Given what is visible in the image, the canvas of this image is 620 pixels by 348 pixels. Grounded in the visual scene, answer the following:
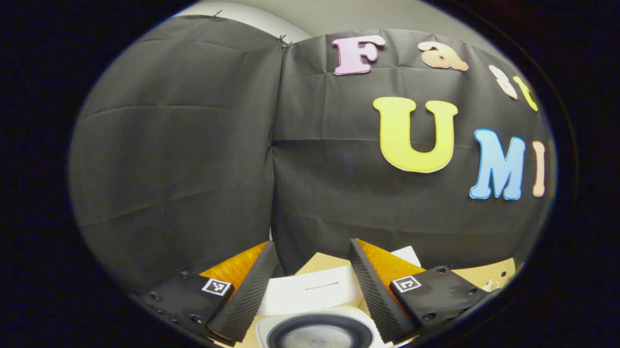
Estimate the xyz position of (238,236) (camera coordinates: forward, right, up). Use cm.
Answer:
(74.1, -37.1, -37.4)

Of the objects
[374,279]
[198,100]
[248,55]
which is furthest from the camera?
[248,55]

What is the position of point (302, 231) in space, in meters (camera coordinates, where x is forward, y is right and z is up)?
(0.819, -0.040, -0.347)

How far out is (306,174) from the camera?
0.78 metres

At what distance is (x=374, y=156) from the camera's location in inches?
23.80

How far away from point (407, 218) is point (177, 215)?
91.7 cm

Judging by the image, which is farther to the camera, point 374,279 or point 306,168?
point 306,168

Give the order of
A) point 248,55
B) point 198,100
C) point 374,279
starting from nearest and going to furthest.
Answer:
point 374,279, point 198,100, point 248,55

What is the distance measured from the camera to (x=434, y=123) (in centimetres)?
46.1

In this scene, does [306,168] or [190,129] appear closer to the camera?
[190,129]

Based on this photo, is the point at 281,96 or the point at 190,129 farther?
the point at 281,96

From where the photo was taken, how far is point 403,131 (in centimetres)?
52.7

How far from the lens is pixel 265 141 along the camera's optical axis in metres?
0.86

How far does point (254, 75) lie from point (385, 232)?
43.42 inches

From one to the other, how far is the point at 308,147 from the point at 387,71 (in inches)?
22.61

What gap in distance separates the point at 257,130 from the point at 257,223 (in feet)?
1.92

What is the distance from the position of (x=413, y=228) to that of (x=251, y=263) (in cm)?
65.3

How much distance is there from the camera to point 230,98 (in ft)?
2.06

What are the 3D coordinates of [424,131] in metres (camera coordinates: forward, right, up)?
(0.490, 0.435, 0.181)

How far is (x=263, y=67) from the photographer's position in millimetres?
755

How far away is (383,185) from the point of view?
592 millimetres

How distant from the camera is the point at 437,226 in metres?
0.47

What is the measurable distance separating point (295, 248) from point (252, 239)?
256 mm
